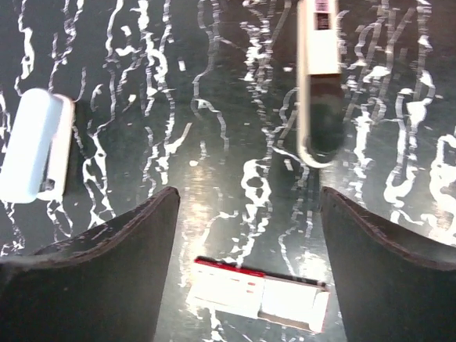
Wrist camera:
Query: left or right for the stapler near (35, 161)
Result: left
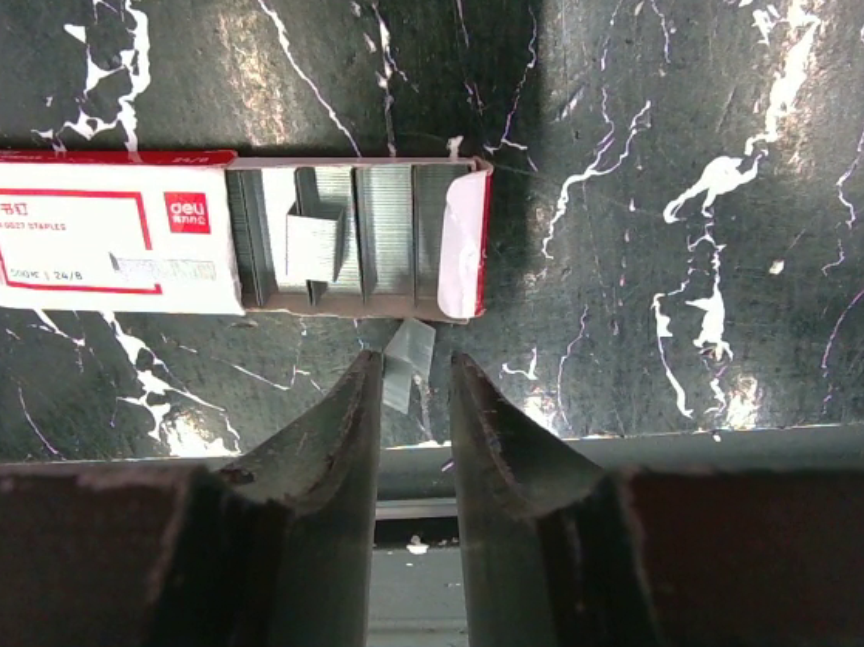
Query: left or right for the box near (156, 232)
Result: left
